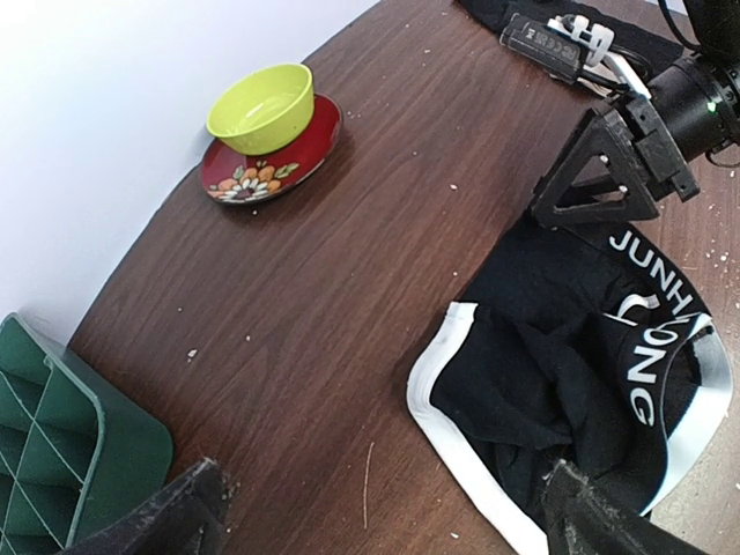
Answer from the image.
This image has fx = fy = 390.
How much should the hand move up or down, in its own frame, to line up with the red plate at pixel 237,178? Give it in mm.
up by 39 millimetres

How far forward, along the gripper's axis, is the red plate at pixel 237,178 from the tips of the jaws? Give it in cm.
30.8 centimetres

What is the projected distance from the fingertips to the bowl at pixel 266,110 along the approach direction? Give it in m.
0.358 metres

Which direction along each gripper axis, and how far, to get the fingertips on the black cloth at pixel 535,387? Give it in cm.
right by 7.9 centimetres, down by 3.7 centimetres and forward by 8.7 centimetres

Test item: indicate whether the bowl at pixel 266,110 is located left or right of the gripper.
left

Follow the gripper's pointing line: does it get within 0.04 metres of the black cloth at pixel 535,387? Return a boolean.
false

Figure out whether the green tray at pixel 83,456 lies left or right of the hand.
left

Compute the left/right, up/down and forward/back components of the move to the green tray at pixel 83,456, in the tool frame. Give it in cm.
left by 23.2 centimetres, down by 12.3 centimetres and forward by 8.4 centimetres

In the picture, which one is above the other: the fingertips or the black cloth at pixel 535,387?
the black cloth at pixel 535,387

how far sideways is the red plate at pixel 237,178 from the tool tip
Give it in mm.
left by 146 millimetres

